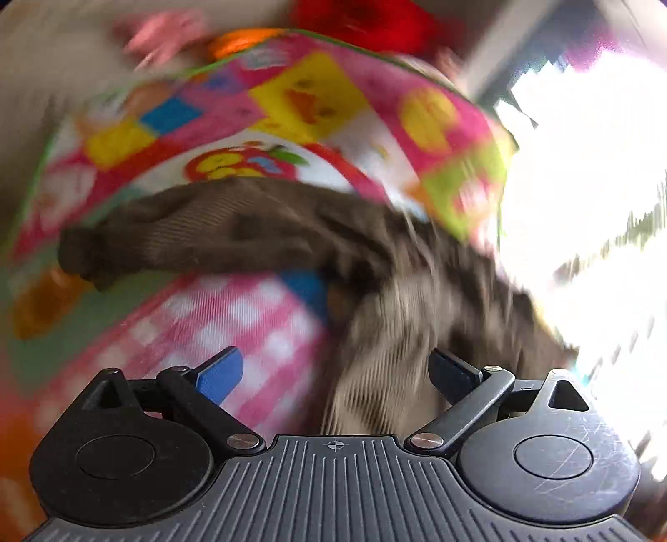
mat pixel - column 308, row 95
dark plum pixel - no dark plum in view
